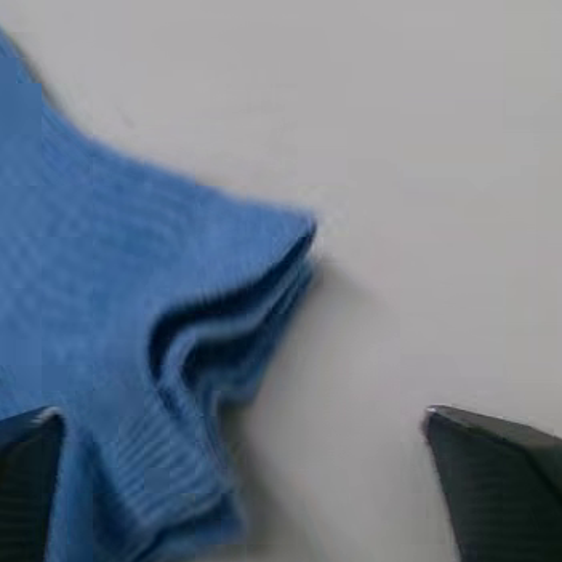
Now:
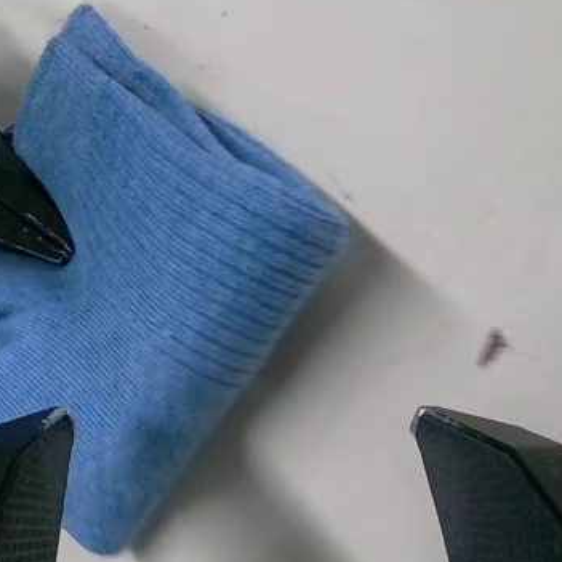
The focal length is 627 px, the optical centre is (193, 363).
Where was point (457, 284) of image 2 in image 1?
[216, 173]
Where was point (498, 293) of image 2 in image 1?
[247, 181]
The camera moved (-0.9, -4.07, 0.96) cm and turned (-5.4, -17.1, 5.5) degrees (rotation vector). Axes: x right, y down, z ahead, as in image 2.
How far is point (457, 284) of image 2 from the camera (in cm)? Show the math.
Same point in image 1: (216, 173)
Lens distortion: small
With the camera's turn undone = (216, 173) rotated by (5.4, 17.1, -5.5) degrees = (392, 83)
Parallax in y = 83 − 284 = -201 px
Pixels from centre = 83 − 363 = -280 px
Depth = (focal length × move down − pixels from centre × move ahead) / parallax = (627 × (-4.07) − (-280) × 0.96) / (-201) = (-2551.89 − (-268.8)) / (-201) = -2283.09 / (-201) = 11.4 cm
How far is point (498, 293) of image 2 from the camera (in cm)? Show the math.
Same point in image 1: (247, 181)
Lens distortion: small
With the camera's turn undone = (247, 181) rotated by (5.4, 17.1, -5.5) degrees = (428, 84)
Parallax in y = 84 − 293 = -209 px
Pixels from centre = 84 − 363 = -279 px
Depth = (focal length × move down − pixels from centre × move ahead) / parallax = (627 × (-4.07) − (-279) × 0.96) / (-209) = (-2551.89 − (-267.84)) / (-209) = -2284.05 / (-209) = 10.9 cm
